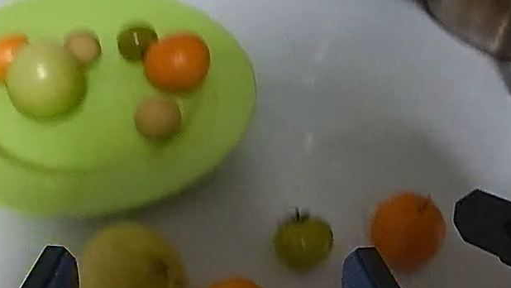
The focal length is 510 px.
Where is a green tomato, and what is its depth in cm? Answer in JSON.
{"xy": [303, 242], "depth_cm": 23.8}
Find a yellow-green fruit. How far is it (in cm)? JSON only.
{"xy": [132, 280], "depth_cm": 19.3}
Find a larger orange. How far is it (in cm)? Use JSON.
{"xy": [408, 230], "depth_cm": 23.9}
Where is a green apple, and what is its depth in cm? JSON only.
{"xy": [44, 81], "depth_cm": 28.3}
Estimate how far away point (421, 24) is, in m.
0.448
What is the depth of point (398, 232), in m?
0.241
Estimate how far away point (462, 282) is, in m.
0.250
